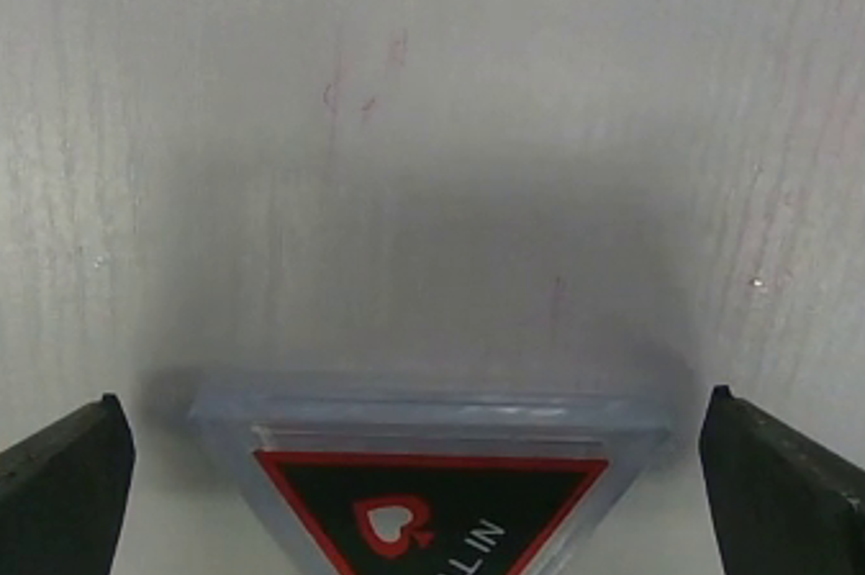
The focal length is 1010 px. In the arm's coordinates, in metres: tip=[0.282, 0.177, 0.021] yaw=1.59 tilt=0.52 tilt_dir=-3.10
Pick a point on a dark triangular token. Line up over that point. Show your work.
Dark triangular token: at (429, 537)
Going straight down, the gripper lands at: (416, 417)
Offset right in the picture ≈ 0.002 m
Offset up in the picture ≈ -0.019 m
Picture right, in the arm's axes = (cos(yaw), sin(yaw)) = (cos(1.59), sin(1.59)) = (-0.019, 1.000)
Picture up, in the arm's axes = (-sin(yaw), cos(yaw)) = (-1.000, -0.019)
Move = offset right · picture right + offset up · picture up = 0.002 · (-0.019, 1.000) + (-0.019) · (-1.000, -0.019) = (0.019, 0.002) m
Goal = tip + move = (0.282, 0.177) + (0.019, 0.002) = (0.301, 0.179) m
Distance to move = √(0.019² + 0.002²) = 0.019 m
Lined up before the move (within 0.02 m)? 0.019 < 0.02, so yes
